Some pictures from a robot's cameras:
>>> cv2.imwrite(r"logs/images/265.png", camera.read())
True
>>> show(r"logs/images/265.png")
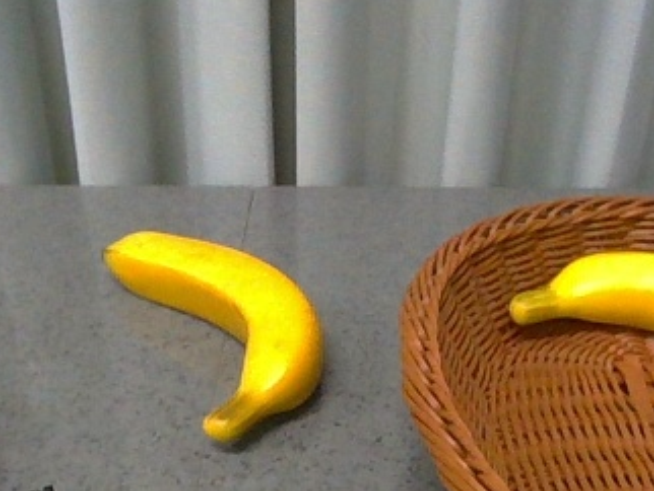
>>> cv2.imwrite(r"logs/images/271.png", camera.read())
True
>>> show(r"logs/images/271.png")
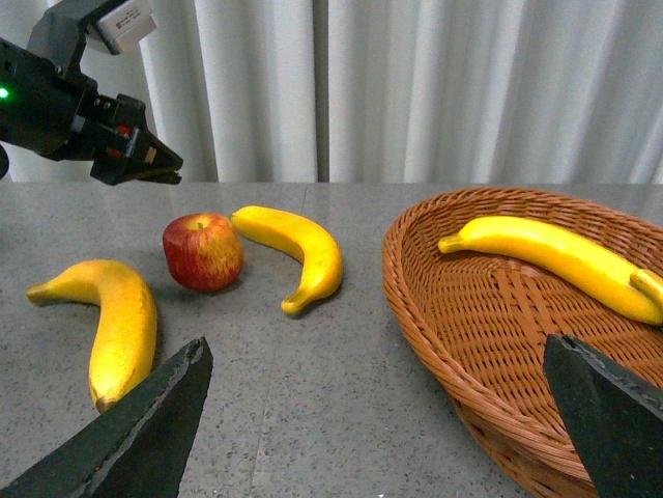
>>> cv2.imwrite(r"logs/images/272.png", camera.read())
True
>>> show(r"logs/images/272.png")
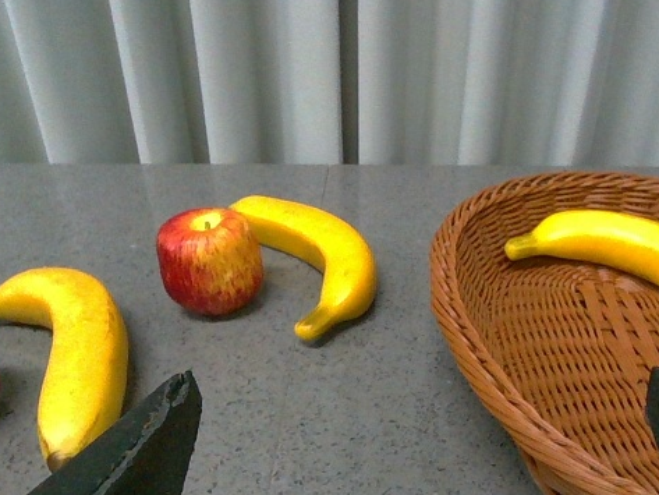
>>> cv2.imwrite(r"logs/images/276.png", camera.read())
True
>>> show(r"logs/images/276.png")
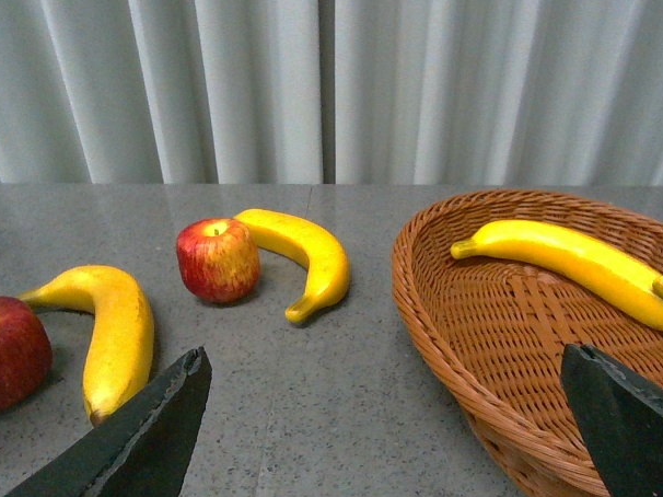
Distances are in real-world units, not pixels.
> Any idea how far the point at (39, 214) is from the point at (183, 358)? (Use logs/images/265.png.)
The 3D distance between the point at (39, 214) and the point at (183, 358) comes to 23.8 cm.
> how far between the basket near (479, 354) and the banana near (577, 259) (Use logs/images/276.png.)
The actual distance between the basket near (479, 354) and the banana near (577, 259) is close to 13.9 cm.
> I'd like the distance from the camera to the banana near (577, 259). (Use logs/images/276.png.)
In camera coordinates, the banana near (577, 259) has a depth of 36.7 cm.
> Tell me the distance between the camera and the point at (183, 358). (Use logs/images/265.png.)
The point at (183, 358) is at a depth of 41.5 cm.
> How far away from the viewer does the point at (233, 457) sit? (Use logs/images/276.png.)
The point at (233, 457) sits 25.1 cm from the camera.
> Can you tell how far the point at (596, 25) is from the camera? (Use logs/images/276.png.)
The point at (596, 25) appears at a camera distance of 57.6 cm.
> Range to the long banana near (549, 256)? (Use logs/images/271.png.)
The camera is separated from the long banana near (549, 256) by 37.7 cm.
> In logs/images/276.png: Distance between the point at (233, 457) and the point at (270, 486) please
Measured point to point, the point at (233, 457) and the point at (270, 486) are 3.0 cm apart.
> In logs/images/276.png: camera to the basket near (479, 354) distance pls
The basket near (479, 354) appears at a camera distance of 30.6 cm.
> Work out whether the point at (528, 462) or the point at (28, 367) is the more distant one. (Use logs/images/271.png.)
Between the point at (528, 462) and the point at (28, 367), the object deeper in the scene is the point at (28, 367).
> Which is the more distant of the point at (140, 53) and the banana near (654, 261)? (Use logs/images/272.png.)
Comparing the point at (140, 53) with the banana near (654, 261), the object at greater depth is the point at (140, 53).
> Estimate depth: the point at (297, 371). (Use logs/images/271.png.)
The z-distance from the camera to the point at (297, 371) is 30.3 cm.
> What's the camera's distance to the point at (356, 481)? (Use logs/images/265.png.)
The camera depth at the point at (356, 481) is 33.0 cm.
